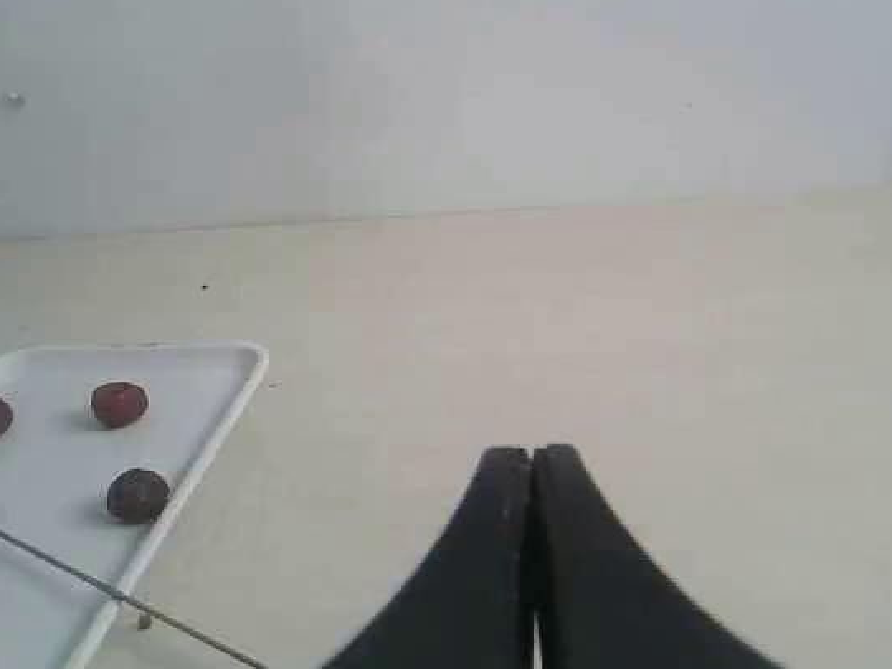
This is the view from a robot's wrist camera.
If the tray at (x=55, y=461) were shoved to the right across the picture, would it head toward the middle or the edge?
Answer:
the middle
Would turning the camera right reduce the error in centring the tray at (x=55, y=461)?
Answer:
no
